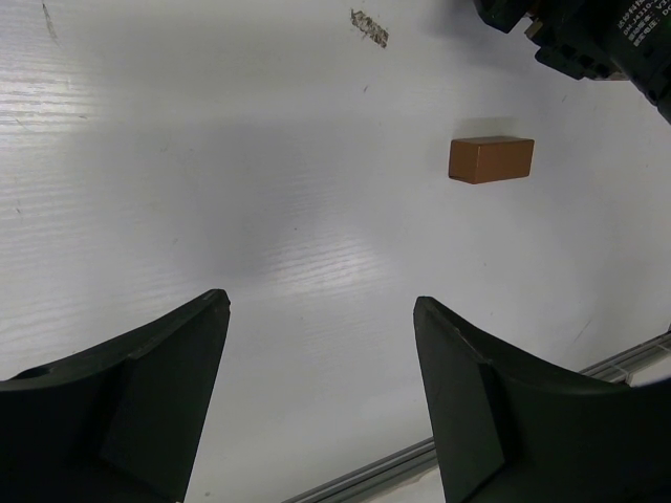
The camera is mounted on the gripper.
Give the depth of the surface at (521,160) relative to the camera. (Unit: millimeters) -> 320
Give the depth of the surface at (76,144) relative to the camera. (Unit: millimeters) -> 211
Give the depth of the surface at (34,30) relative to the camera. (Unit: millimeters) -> 189
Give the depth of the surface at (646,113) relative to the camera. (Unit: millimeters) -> 422
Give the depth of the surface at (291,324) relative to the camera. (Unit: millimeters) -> 309
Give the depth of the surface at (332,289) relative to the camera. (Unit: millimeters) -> 316
